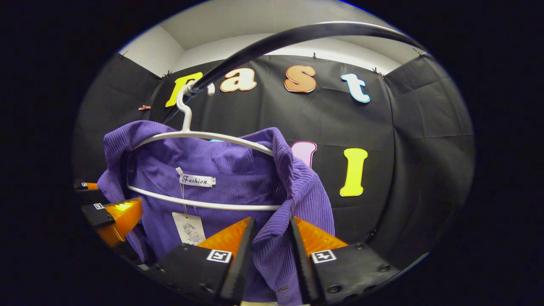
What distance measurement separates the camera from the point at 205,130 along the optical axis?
68.3 cm

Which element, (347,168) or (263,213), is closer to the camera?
(263,213)

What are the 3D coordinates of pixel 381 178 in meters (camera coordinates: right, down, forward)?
(0.696, 0.162, 0.659)

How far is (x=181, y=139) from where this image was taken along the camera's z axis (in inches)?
6.68

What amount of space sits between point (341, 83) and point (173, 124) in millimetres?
1158

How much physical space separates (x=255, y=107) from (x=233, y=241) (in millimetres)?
719

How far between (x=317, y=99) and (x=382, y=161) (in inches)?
23.55

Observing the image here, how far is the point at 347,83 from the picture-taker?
681 millimetres

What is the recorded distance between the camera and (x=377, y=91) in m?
0.673

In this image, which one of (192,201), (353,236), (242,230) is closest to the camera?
(242,230)

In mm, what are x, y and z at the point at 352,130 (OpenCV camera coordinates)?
(451, -167, 670)

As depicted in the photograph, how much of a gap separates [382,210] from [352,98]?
89.6 centimetres

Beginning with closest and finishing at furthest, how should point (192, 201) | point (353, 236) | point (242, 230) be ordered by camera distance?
point (242, 230) → point (192, 201) → point (353, 236)

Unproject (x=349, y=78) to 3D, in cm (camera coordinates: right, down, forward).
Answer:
(53.1, -60.8, 68.0)

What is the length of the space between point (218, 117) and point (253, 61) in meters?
0.535

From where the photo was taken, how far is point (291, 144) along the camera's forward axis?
67.6 centimetres

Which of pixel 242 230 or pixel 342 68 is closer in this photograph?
pixel 242 230

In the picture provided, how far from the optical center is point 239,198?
0.170 metres

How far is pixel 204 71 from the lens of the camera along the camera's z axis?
724 millimetres

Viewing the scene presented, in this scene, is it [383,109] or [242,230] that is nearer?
[242,230]

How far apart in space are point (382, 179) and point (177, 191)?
99.4 cm

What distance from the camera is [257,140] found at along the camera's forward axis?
17.8 centimetres

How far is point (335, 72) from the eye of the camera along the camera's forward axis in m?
0.692
